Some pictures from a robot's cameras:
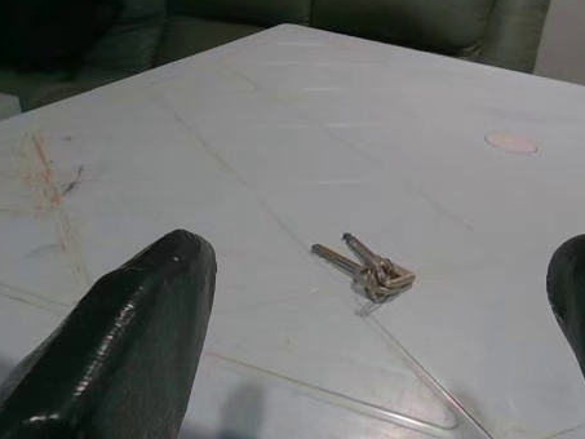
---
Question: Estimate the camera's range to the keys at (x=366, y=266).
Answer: 0.277 m

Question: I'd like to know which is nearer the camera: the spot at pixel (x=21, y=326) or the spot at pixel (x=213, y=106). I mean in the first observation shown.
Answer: the spot at pixel (x=21, y=326)

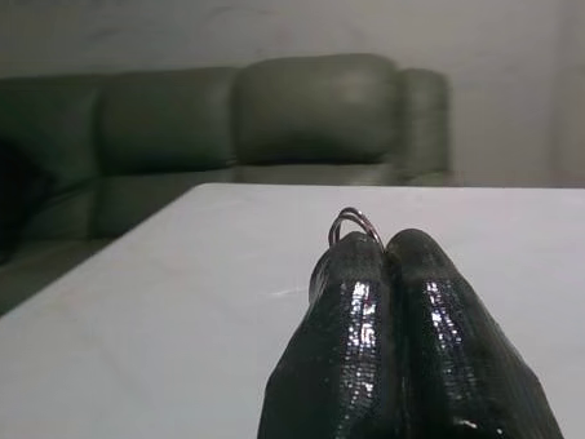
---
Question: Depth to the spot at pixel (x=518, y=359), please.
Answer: 0.065 m

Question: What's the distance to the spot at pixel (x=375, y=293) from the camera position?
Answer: 0.073 m

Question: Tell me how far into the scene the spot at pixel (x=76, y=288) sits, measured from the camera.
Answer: 0.565 m

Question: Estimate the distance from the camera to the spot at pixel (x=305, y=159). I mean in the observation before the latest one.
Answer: 0.407 m

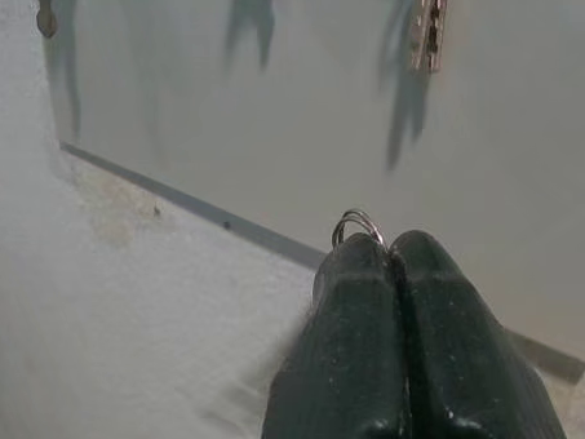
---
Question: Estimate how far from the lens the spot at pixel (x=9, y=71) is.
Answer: 0.342 m

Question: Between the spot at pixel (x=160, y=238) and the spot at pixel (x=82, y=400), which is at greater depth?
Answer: the spot at pixel (x=82, y=400)

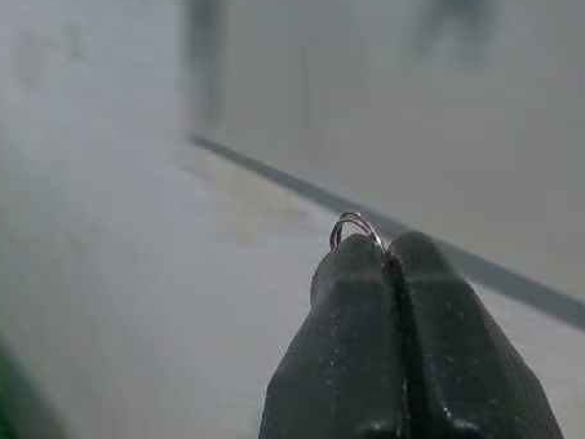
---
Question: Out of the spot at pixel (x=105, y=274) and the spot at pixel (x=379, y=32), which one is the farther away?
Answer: the spot at pixel (x=105, y=274)

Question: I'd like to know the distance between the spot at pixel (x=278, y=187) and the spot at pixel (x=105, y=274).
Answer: 0.290 m

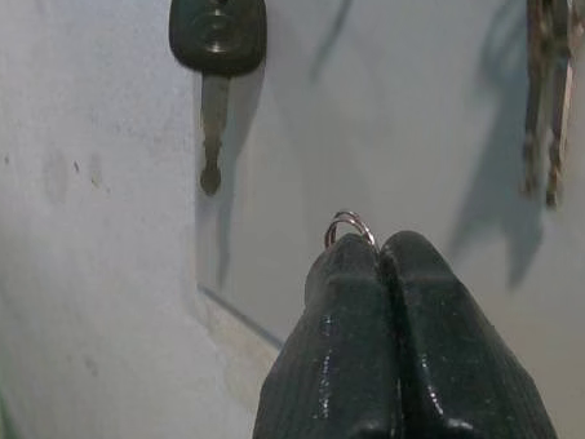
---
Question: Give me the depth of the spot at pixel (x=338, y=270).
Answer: 0.084 m

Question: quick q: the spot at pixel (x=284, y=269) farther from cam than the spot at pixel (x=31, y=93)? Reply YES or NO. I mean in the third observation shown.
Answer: NO

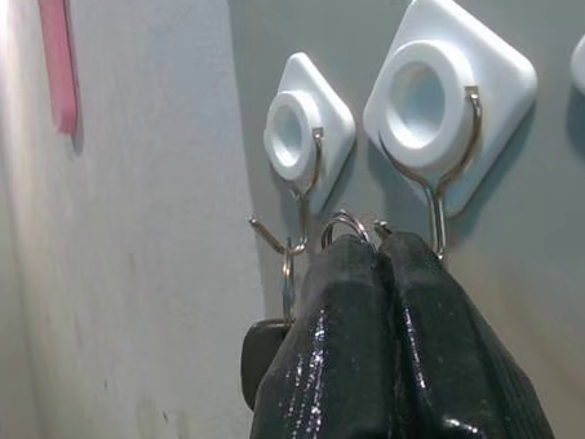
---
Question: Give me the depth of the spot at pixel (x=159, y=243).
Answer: 0.367 m

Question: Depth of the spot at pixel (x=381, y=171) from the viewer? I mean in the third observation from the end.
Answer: 0.202 m

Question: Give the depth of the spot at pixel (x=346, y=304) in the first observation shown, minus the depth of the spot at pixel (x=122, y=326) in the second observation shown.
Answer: -0.225 m

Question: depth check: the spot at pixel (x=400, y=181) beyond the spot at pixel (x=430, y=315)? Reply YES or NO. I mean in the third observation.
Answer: YES

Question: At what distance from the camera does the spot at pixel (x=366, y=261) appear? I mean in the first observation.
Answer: 0.286 m

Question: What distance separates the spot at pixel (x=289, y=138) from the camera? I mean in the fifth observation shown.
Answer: 0.190 m

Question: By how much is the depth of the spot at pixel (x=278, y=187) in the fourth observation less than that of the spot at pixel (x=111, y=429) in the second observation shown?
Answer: 0.085 m

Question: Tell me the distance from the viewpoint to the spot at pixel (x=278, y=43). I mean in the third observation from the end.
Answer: 0.227 m

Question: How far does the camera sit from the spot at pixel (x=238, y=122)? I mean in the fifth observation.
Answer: 0.217 m

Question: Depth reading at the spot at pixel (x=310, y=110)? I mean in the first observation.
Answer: 0.515 m

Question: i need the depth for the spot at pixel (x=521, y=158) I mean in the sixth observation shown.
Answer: 0.104 m

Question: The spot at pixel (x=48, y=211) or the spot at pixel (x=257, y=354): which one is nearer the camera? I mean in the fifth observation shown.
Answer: the spot at pixel (x=257, y=354)

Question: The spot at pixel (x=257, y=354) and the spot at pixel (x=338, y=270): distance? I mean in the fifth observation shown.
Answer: 0.172 m

